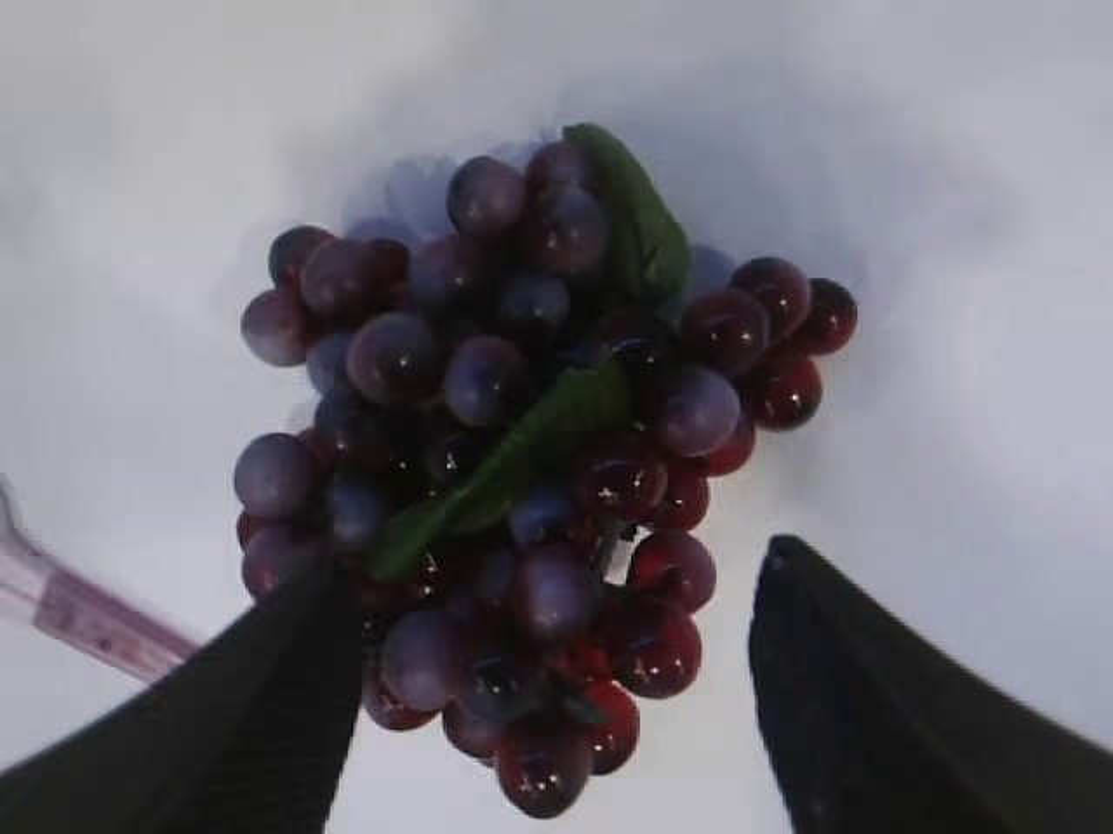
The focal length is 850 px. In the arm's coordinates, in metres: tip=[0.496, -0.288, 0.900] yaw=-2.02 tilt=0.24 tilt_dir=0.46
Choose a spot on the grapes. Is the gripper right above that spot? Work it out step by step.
Grapes: at (524, 452)
Where the gripper would land: (589, 461)
Gap right in the picture ≈ -0.012 m
Gap up in the picture ≈ 0.002 m
Picture right, in the arm's axes = (cos(yaw), sin(yaw)) = (cos(-2.02), sin(-2.02)) = (-0.434, -0.901)
Picture up, in the arm's axes = (-sin(yaw), cos(yaw)) = (0.901, -0.434)
Move = gap right · picture right + gap up · picture up = -0.012 · (-0.434, -0.901) + 0.002 · (0.901, -0.434) = (0.007, 0.010) m
New position = tip + move = (0.496, -0.288) + (0.007, 0.010) = (0.503, -0.278) m
Distance to move = √(0.007² + 0.010²) = 0.012 m
Lined up (within 0.02 m)? 0.012 < 0.02, so yes
